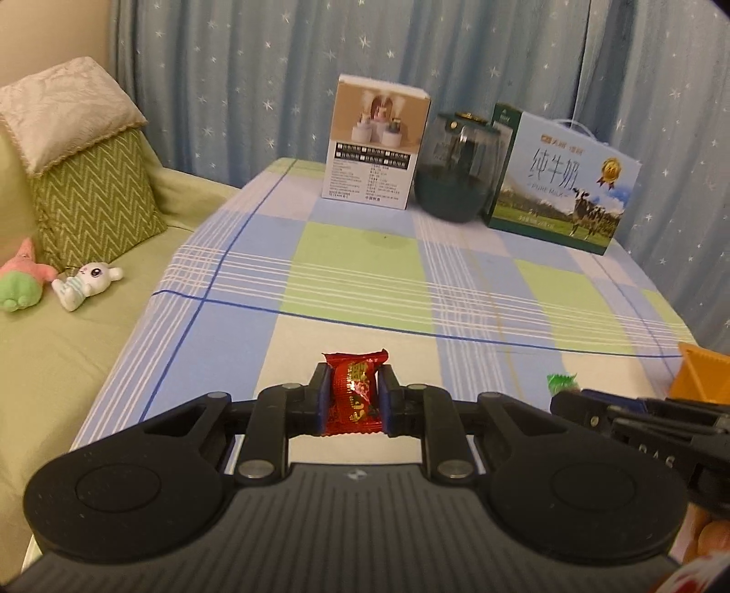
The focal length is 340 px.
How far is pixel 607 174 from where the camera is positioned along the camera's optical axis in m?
0.454

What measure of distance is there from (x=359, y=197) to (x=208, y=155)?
0.780 m

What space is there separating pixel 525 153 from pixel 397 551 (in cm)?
54.9

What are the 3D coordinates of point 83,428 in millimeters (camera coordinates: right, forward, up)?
(-206, 180, -106)

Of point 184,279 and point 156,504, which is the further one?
point 184,279

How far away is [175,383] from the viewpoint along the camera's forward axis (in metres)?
0.234

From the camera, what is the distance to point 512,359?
0.308m

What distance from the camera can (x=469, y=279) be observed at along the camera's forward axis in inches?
15.86

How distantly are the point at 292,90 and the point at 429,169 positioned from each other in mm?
553

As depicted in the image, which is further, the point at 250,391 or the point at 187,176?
the point at 187,176

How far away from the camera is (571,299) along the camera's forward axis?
1.338 ft

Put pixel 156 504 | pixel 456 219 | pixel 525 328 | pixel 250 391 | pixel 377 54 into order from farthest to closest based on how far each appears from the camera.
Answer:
pixel 377 54, pixel 456 219, pixel 525 328, pixel 250 391, pixel 156 504

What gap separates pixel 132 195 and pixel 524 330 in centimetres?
104.2

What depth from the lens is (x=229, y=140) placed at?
99.2 cm

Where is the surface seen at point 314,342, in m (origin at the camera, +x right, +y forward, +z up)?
(-0.037, 0.292, -0.047)

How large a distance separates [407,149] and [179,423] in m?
0.479

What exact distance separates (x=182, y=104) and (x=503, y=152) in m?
1.055

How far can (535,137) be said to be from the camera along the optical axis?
1.441 ft

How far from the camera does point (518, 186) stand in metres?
0.490

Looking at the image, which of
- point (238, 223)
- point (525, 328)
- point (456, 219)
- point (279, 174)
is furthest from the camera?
point (279, 174)

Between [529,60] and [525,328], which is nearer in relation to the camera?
[525,328]

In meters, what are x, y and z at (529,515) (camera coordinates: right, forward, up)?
(0.029, 0.043, -0.039)

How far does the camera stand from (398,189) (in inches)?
20.08
